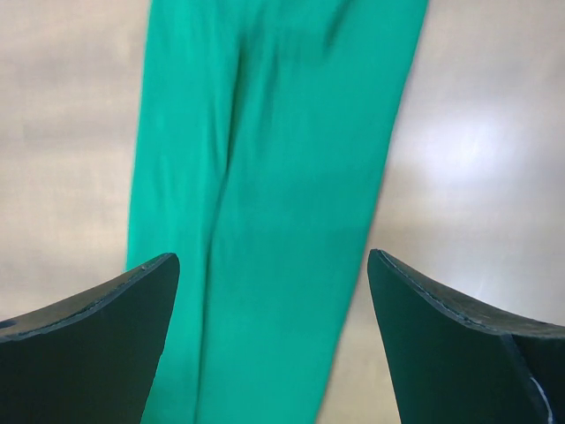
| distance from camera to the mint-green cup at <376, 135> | No mint-green cup visible. |
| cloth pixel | <274, 132> |
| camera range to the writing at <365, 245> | Not in the image. |
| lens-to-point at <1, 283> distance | 40.7 cm. |
